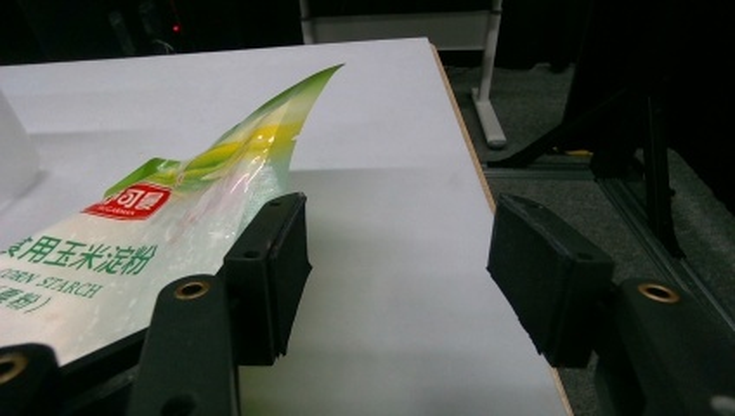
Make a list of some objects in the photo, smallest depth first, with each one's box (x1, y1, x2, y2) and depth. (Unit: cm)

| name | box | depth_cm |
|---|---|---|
| corn starch bag | [0, 66, 338, 364] | 11.7 |
| black metal frame | [487, 0, 685, 258] | 107.3 |
| white metal stand | [473, 0, 506, 149] | 140.0 |

